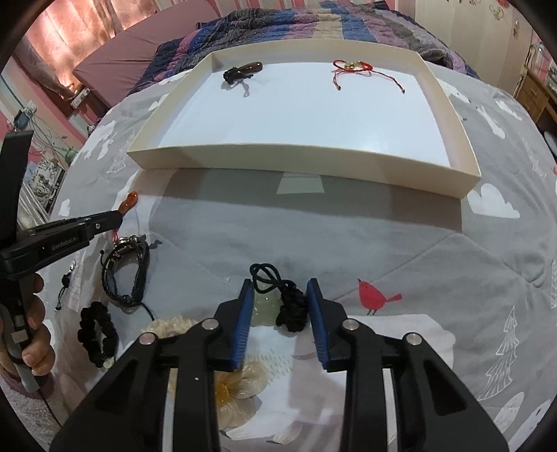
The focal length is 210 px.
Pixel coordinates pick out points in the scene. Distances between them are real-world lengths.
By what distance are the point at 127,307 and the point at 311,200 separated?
0.184 m

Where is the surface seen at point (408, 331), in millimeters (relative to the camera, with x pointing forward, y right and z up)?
(107, 82, -66)

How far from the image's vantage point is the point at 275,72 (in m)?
0.238

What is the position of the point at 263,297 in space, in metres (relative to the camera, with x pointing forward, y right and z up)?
(0.133, -0.010, -0.044)

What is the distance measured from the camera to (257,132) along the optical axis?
0.192 metres

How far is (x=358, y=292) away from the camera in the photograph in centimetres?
12.4

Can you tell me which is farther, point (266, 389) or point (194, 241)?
point (194, 241)

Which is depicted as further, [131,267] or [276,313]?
[131,267]

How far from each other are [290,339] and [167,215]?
0.145 metres

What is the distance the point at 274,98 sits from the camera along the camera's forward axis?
21.1cm

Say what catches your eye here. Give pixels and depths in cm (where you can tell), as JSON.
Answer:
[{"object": "tray", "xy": [299, 156], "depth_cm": 14.3}, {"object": "cream flower ornament", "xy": [240, 382], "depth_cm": 10.4}, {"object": "pale green jade pendant", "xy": [265, 304], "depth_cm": 13.1}, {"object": "black beaded bracelet", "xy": [97, 334]}, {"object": "black knotted cord", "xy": [291, 308]}]

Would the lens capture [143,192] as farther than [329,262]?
Yes

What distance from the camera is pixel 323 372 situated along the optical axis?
10.8cm

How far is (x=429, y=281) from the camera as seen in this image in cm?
11.6

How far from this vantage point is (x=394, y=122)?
170mm

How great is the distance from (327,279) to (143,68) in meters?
1.887

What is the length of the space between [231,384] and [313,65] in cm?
35.4

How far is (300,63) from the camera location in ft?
0.791
